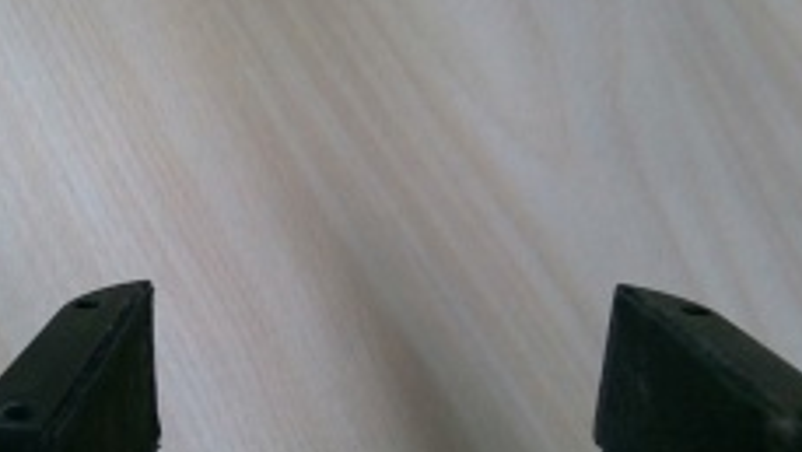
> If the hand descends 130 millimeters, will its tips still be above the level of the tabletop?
No
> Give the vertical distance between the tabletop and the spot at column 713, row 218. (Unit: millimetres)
0
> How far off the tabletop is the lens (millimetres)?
173
